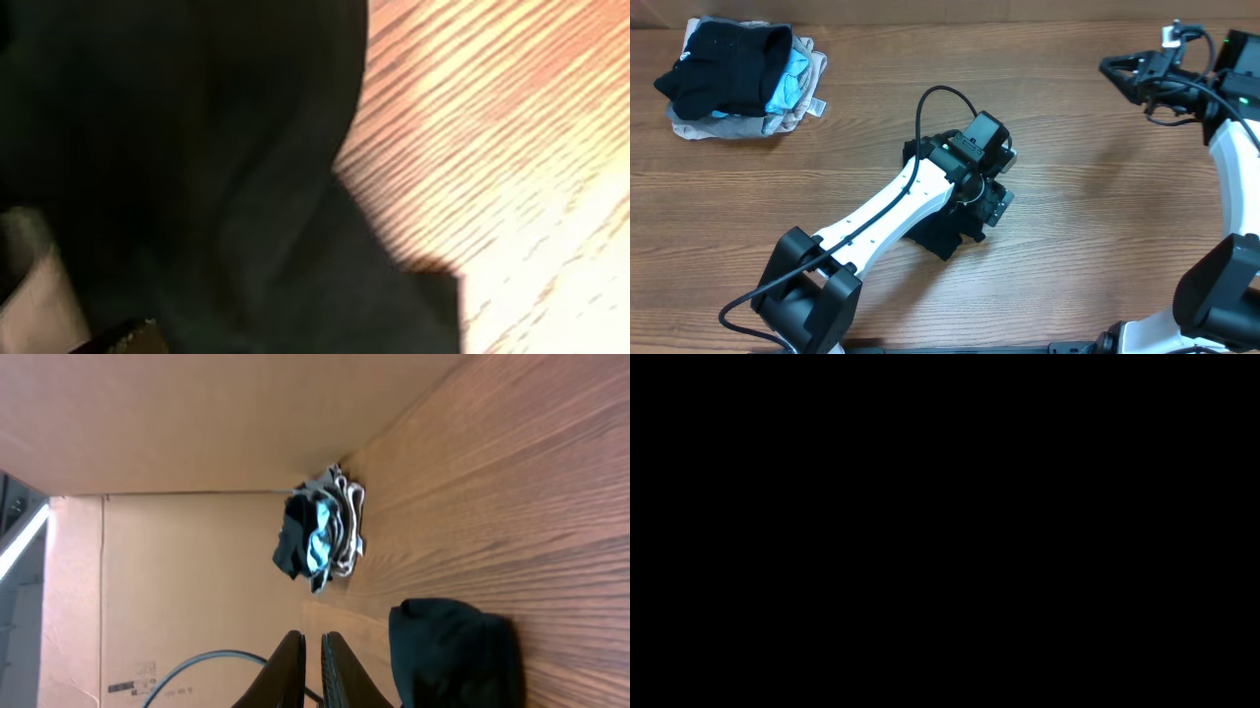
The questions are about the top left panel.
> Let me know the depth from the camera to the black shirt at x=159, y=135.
0.173 m.
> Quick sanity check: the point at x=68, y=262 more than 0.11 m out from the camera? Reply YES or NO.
YES.
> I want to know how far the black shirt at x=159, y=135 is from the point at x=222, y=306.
0.049 m.
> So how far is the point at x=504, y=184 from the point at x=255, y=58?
0.079 m.
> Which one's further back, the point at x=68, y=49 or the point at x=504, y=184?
The point at x=504, y=184.
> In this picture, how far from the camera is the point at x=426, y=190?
0.193 m.
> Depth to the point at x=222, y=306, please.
0.190 m.
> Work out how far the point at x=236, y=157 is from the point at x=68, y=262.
0.049 m.
